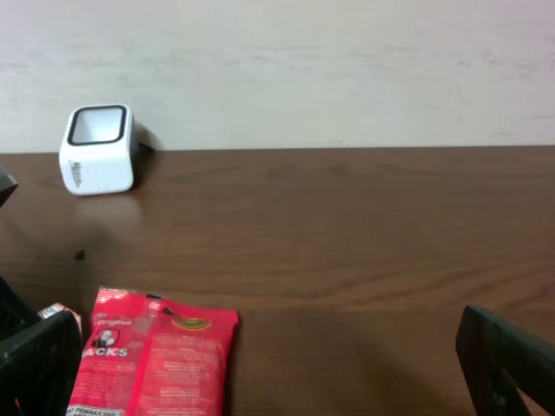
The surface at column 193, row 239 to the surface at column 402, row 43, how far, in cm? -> 40.1cm
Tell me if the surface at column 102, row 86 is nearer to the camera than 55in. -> yes
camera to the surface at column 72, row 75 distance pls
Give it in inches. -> 21.5in
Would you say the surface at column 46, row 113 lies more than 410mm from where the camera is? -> yes
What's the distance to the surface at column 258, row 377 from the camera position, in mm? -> 265mm
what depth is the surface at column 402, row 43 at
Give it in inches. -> 21.1in
